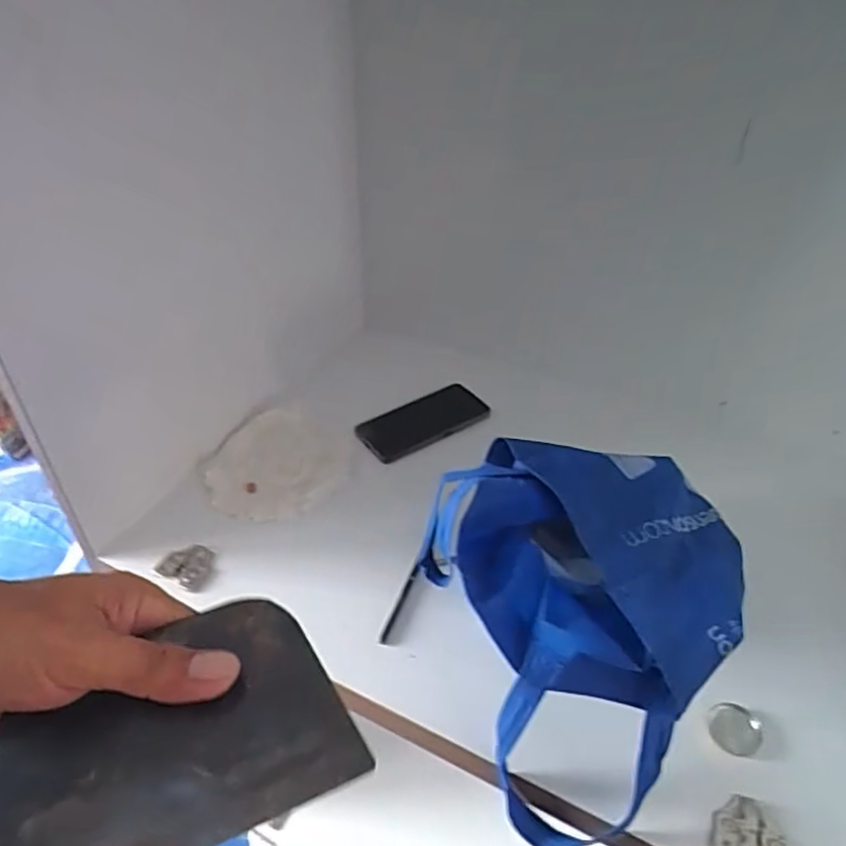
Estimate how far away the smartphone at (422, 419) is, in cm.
82.3
